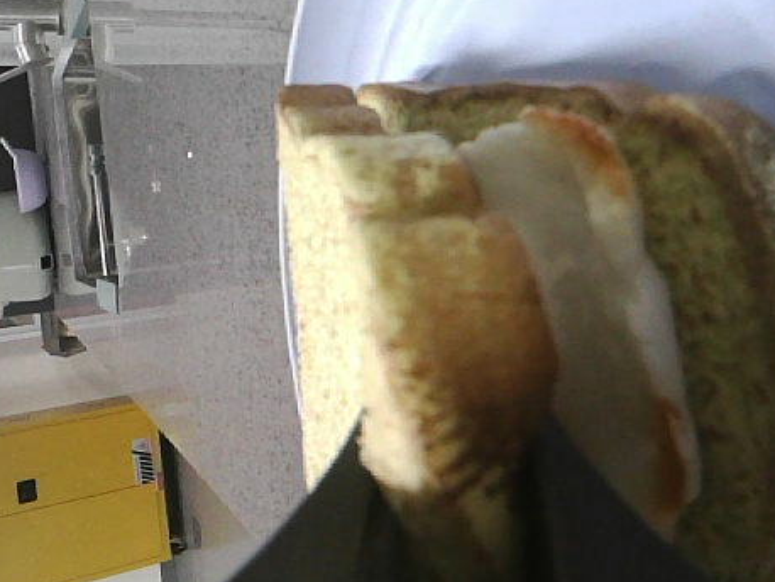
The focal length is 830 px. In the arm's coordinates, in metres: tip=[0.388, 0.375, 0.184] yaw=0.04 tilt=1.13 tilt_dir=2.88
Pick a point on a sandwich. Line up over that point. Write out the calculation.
Sandwich: pixel (604, 258)
Spot straight below the gripper: (738, 402)
Error right in the picture ~ 0.007 m, ignoring height (the point only appears left of the landing spot because of the viewpoint)
Error up in the picture ~ 0.027 m
Picture right, in the arm's axes = (cos(yaw), sin(yaw)) = (cos(0.04), sin(0.04)) = (0.999, 0.040)
Picture up, in the arm's axes = (-sin(yaw), cos(yaw)) = (-0.040, 0.999)
Move = error right * picture right + error up * picture up = 0.007 * (0.999, 0.040) + 0.027 * (-0.040, 0.999) = (0.006, 0.027) m
New position = tip + move = (0.388, 0.375) + (0.006, 0.027) = (0.394, 0.402) m
Length of the move = sqrt(0.006**2 + 0.027**2) = 0.028 m
Lined up already (within 0.02 m)? 0.028 >= 0.02, so no
